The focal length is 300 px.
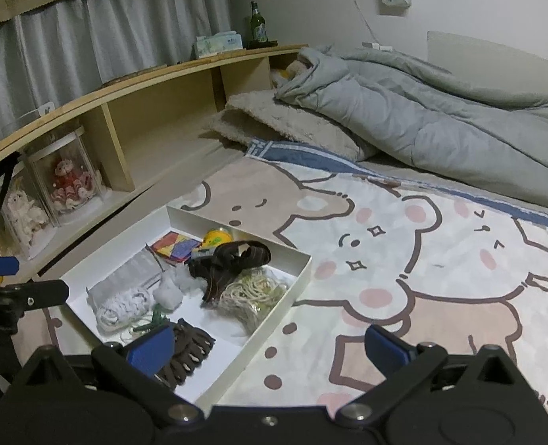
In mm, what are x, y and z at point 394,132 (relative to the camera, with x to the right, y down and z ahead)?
(319, -246, 722)

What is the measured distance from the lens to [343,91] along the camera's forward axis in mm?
752

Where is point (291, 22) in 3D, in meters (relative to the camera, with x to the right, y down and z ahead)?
(0.083, -0.961, 1.179)

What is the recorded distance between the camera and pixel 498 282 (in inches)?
14.72

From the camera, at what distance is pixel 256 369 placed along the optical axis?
0.320m

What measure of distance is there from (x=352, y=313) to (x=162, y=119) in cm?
97.3

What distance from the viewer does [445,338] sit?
0.315m

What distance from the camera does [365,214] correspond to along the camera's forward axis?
57.2 cm

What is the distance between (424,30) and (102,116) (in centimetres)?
121.5

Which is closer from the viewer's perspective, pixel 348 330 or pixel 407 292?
pixel 348 330

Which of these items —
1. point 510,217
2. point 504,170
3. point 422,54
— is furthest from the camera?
point 422,54

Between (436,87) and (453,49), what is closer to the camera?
(436,87)

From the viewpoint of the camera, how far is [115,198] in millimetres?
709

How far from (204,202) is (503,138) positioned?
80.1 cm

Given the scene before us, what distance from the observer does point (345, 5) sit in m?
1.040

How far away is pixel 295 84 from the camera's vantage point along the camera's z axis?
0.752m

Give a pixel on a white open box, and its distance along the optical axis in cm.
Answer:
(297, 282), 39.2 cm

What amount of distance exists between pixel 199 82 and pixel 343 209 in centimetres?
89.4
